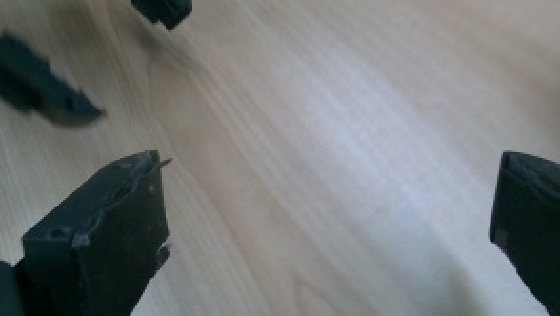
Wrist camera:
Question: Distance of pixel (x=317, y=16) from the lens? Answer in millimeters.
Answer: ~191 mm

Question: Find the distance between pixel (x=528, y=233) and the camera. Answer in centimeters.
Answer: ~7.8 cm

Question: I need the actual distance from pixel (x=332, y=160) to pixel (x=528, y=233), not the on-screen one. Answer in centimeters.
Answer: ~8.4 cm

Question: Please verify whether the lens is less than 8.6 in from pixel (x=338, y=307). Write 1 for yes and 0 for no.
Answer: 1

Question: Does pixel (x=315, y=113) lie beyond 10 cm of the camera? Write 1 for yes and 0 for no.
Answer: 1

